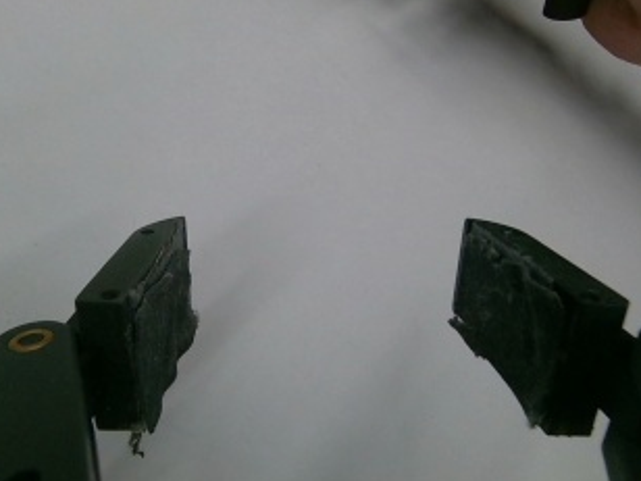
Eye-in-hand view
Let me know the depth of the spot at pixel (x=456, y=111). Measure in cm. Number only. 24.8
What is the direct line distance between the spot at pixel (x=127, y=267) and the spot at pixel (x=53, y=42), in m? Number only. 0.139
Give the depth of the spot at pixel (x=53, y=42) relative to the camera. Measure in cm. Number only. 16.5
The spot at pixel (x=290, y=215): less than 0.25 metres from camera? Yep.
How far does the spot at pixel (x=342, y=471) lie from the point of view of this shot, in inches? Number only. 5.4
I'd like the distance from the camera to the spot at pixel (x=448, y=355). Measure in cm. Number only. 17.4
